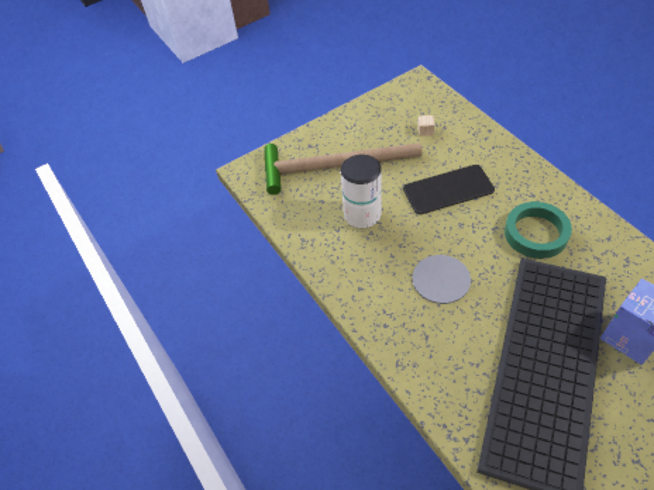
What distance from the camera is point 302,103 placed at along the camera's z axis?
223.3 cm

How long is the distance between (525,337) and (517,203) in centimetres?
27.4

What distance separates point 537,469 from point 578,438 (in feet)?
0.238

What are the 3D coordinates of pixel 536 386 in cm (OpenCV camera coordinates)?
(29.3, 19.9, 84.8)

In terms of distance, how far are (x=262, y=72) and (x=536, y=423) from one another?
187.0cm

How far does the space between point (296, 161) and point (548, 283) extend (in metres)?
0.495

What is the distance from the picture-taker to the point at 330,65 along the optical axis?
235.5 cm

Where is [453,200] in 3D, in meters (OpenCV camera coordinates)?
(0.222, -0.078, 1.073)

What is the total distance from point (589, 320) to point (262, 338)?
954 mm

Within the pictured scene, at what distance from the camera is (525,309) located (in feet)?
3.028

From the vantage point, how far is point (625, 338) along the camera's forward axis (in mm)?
863

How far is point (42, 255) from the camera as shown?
6.193ft

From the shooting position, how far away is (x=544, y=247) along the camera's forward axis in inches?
38.60

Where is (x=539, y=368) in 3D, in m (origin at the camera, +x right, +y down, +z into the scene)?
(0.303, 0.176, 0.864)

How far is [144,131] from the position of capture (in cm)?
220.3

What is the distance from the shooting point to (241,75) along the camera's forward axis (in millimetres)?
2358

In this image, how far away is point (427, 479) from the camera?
4.605 feet
